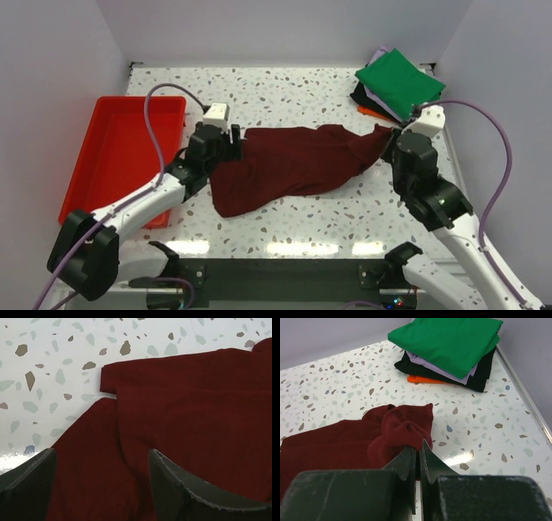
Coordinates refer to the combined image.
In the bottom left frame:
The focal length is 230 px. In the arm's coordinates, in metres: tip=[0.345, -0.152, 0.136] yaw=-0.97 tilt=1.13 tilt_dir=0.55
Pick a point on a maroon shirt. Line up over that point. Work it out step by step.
Maroon shirt: at (203, 420)
Spot straight below the gripper: (95, 466)
Gap right in the image ≈ 0.140 m
Gap up in the image ≈ 0.059 m
Image right, in the arm's axes = (cos(yaw), sin(yaw)) = (cos(-0.97), sin(-0.97)) = (0.565, -0.825)
Image up, in the arm's axes = (-sin(yaw), cos(yaw)) = (0.825, 0.565)
Move = gap right · image right + gap up · image up = 0.140 · (0.565, -0.825) + 0.059 · (0.825, 0.565) = (0.128, -0.082) m
Target = tip + move = (0.345, -0.152) + (0.128, -0.082) = (0.473, -0.234) m
Length of the move = √(0.128² + (-0.082)²) = 0.152 m
Already lined up (within 0.02 m)? 0.152 ≥ 0.02, so no
